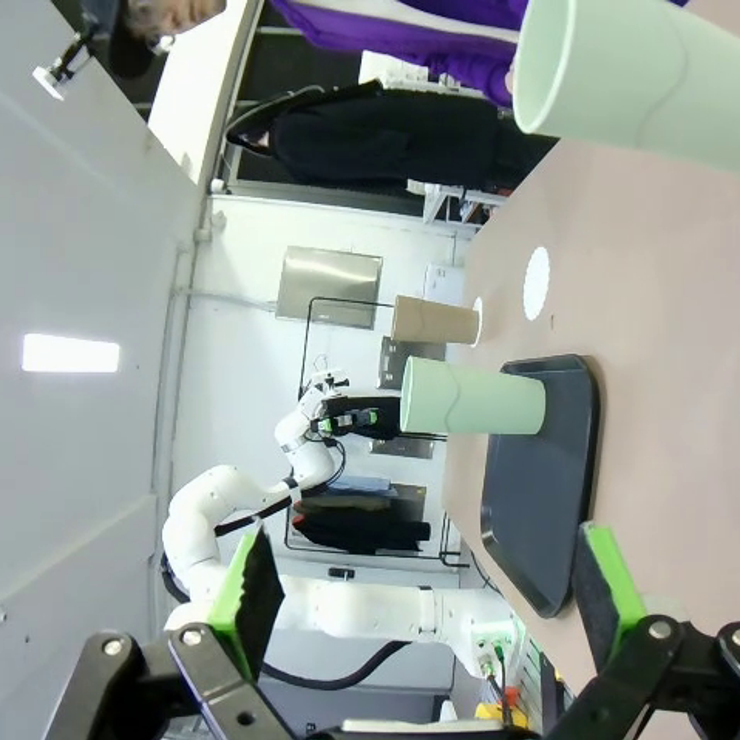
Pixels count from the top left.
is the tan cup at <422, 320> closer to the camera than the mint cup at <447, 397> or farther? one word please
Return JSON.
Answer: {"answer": "farther"}
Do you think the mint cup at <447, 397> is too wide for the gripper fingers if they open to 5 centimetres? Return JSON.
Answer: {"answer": true}
